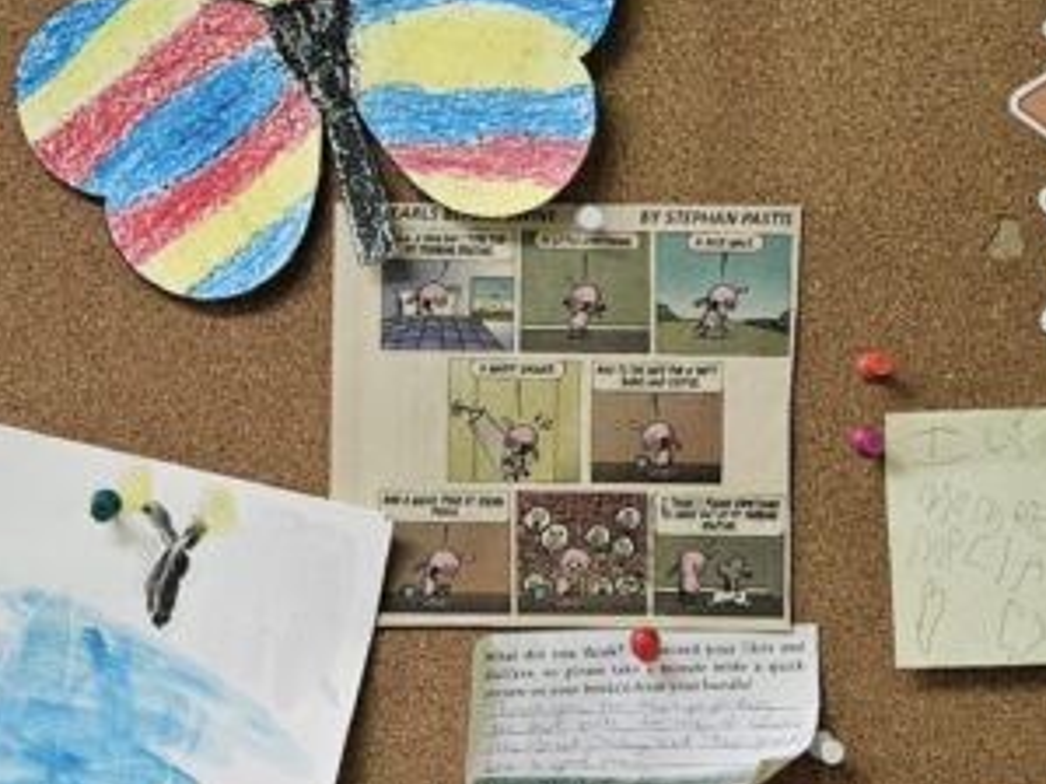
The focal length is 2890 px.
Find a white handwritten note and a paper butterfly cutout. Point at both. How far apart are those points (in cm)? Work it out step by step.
White handwritten note: at (631, 733), depth: about 84.0 cm
Paper butterfly cutout: at (309, 15), depth: about 83.1 cm
Offset in the image plane: about 22.7 cm
Depth offset = 84.0 - 83.1 = 0.9 cm
Straight-line distance = sqrt(offset in the image plane^2 + depth offset^2) = sqrt(22.7^2 + 0.9^2) = 22.7 cm
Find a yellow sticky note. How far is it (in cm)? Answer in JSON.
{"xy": [1016, 537], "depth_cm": 84.4}
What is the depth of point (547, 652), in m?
0.84
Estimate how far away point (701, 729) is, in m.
0.84
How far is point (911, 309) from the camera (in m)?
0.84
